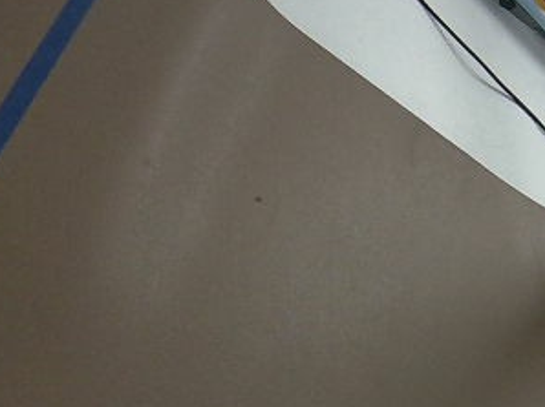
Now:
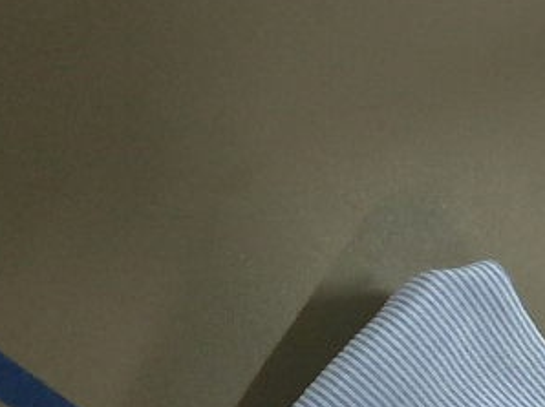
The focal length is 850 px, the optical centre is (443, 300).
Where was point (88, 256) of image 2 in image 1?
out of view
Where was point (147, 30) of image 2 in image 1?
out of view
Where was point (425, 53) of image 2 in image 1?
out of view
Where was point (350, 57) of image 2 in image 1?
out of view
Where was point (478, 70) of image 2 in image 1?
out of view
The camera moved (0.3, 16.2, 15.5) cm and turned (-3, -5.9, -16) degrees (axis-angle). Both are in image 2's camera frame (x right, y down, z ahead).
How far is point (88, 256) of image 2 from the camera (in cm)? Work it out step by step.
In image 1: out of view, so can't triangulate
Depth ~ 24.3 cm
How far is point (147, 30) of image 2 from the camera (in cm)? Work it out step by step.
In image 1: out of view, so can't triangulate
Depth ~ 25.6 cm
